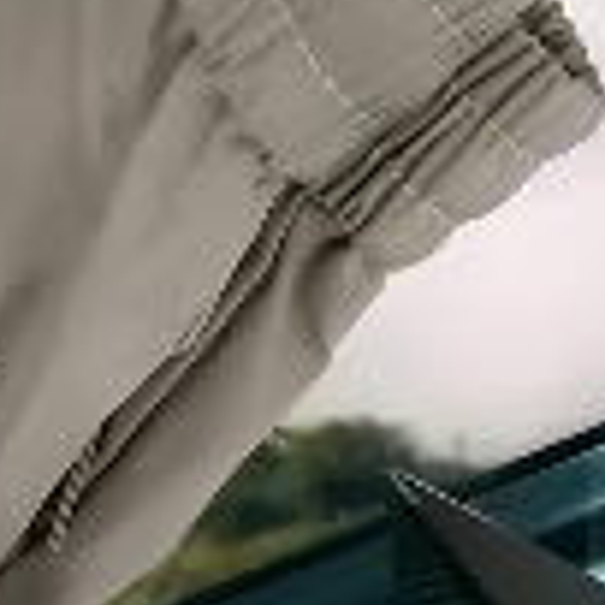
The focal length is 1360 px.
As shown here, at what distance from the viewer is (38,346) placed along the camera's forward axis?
307mm

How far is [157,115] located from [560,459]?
0.369 feet

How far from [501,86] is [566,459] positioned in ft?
0.262

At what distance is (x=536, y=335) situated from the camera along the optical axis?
0.963ft

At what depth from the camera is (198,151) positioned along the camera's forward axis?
0.290 meters

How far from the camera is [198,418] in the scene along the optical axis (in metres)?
0.308

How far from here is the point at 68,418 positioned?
31.0cm

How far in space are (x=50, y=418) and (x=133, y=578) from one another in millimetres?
44

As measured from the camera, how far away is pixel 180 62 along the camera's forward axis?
0.289 metres

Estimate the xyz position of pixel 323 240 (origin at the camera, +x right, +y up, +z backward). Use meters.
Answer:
(0.004, 0.013, -0.293)

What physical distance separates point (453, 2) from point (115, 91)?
0.072m

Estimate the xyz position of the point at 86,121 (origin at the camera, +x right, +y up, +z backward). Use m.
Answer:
(-0.047, 0.040, -0.296)

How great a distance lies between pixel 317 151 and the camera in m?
0.286

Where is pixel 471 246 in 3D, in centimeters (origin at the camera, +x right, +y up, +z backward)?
(3.5, 1.2, -29.2)

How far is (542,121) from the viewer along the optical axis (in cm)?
28.2

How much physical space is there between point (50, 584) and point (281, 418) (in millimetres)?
74

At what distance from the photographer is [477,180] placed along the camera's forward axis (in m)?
0.288
